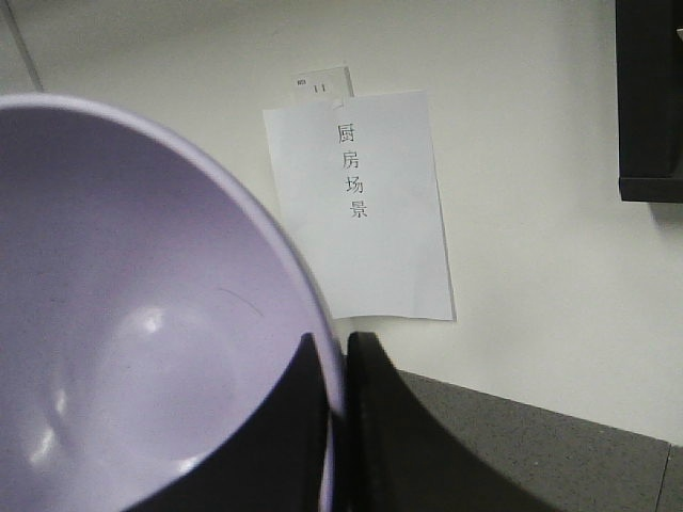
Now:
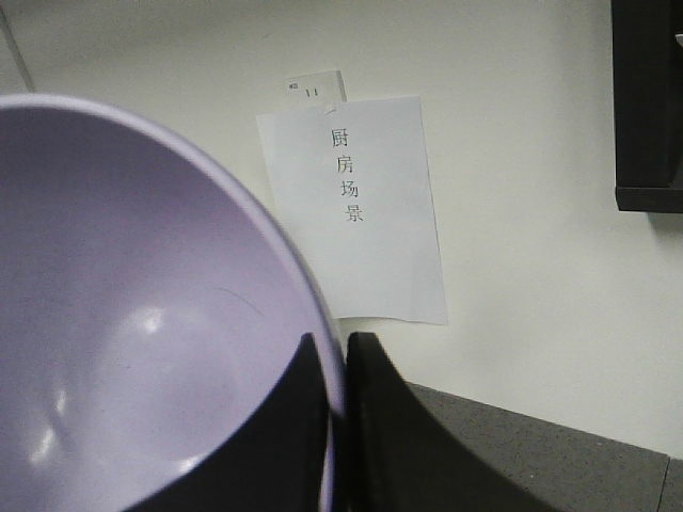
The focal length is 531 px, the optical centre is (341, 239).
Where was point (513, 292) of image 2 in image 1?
[517, 284]
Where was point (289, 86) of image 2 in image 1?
[297, 82]
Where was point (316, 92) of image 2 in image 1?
[324, 87]
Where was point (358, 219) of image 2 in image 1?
[362, 215]
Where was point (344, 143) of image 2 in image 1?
[350, 138]
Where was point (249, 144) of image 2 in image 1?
[256, 140]
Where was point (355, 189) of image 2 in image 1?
[361, 184]
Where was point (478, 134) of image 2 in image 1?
[484, 129]
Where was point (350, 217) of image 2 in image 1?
[354, 213]
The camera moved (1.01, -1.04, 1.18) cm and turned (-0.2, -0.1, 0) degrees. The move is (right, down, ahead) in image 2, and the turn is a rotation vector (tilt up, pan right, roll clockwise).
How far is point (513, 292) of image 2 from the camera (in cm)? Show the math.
Match in image 1: (517, 284)
Lens distortion: small
With the camera's turn undone = (517, 284) rotated by (0.2, 0.1, 0) degrees = (518, 282)
Disparity in y = 282 − 292 = -10 px
Pixels from centre = 282 − 239 = 43 px
Depth = (focal length × move down − pixels from centre × move ahead) ÷ disparity = (531 × (-1.04) − 43 × 1.18) ÷ (-10) = (-552.24 − 50.74) ÷ (-10) = -602.98 ÷ (-10) = 60.3 cm
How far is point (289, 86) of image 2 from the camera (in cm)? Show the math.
Match in image 1: (297, 82)
Lens distortion: small
With the camera's turn undone = (297, 82) rotated by (0.2, 0.1, 0) degrees = (298, 80)
Disparity in x = 298 − 289 = 9 px, too small to triangulate
Depth by eye ≈ 67.0 cm
